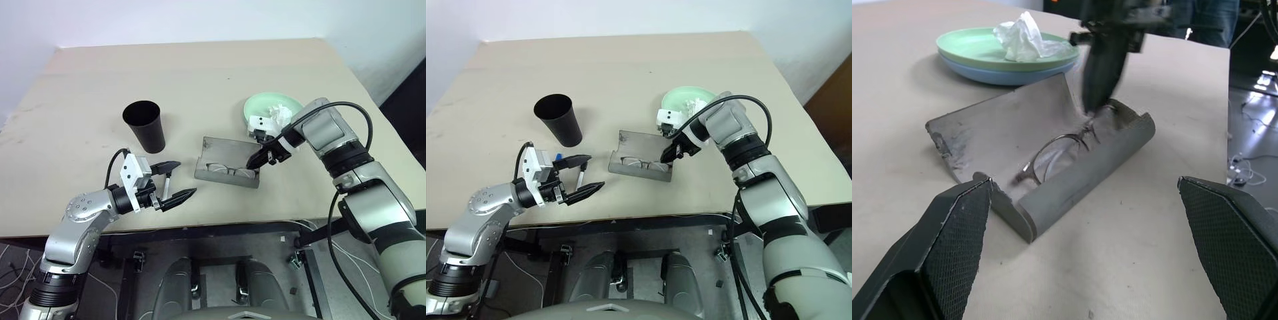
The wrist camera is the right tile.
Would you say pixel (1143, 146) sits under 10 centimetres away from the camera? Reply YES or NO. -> NO
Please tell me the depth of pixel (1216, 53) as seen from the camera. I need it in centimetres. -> Close to 55 centimetres.
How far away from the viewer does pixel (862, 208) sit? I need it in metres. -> Its depth is about 0.17 metres.
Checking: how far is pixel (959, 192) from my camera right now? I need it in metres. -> I'd say 0.08 metres.
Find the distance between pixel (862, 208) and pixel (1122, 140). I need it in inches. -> roughly 8 inches
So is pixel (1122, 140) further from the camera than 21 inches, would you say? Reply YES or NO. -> NO
